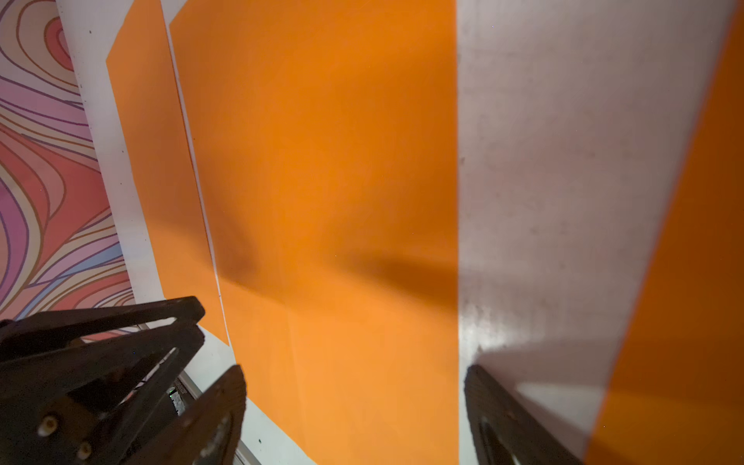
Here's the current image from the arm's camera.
For a straight-on approach to the orange sheet at [319, 86], what lateral and vertical repositioning does the gripper need first?
(A) left: 0.7 inches, up: 3.6 inches
(B) left: 0.7 inches, down: 3.6 inches
(A)
Determine if the end effector, advanced 1.8 inches along its pointing direction, would still be short of the orange sheet at [319, 86].
(A) No
(B) Yes
(B)
